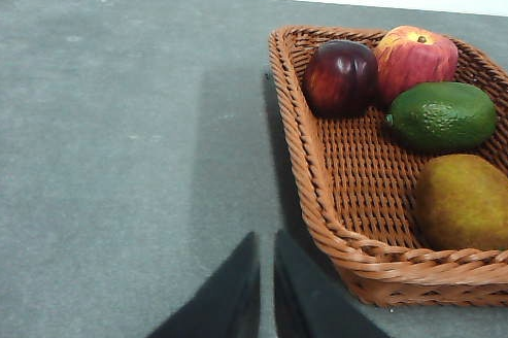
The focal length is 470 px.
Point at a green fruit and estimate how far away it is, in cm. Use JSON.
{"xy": [444, 115], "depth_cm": 33.9}
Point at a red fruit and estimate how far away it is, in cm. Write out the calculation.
Location: (414, 59)
Opposite edges: (377, 70), (454, 43)
Size in the image = √((454 - 377)² + (70 - 43)²) = 82 px
Physical size ≈ 6.6 cm
Distance = focal length · physical size / size in the image = 470 · 6.6 / 82 = 37.8 cm
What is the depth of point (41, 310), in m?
0.23
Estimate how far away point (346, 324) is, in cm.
7.8
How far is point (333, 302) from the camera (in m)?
0.09
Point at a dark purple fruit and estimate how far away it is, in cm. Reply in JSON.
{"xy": [339, 75], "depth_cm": 37.0}
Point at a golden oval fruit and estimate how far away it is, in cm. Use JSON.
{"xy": [471, 203], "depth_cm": 25.3}
